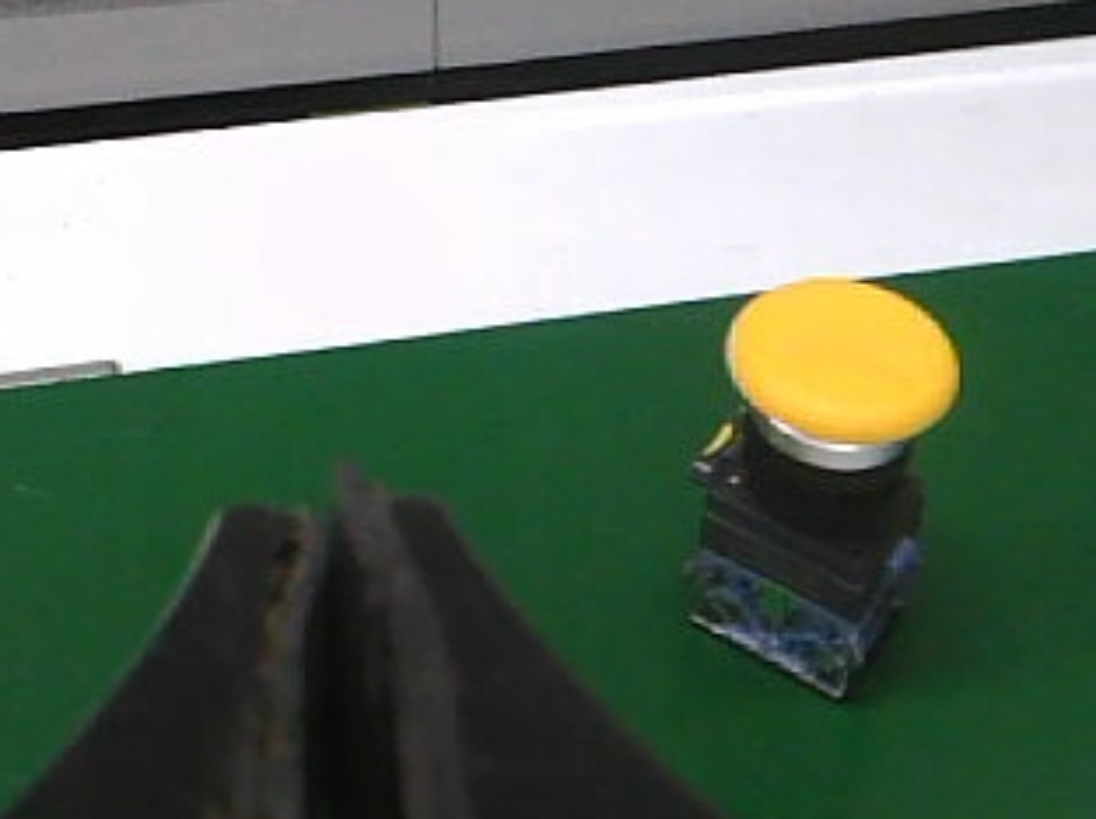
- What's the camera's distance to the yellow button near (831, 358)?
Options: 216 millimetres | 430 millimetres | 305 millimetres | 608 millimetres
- 305 millimetres
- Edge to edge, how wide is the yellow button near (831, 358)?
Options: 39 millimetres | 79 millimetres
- 39 millimetres
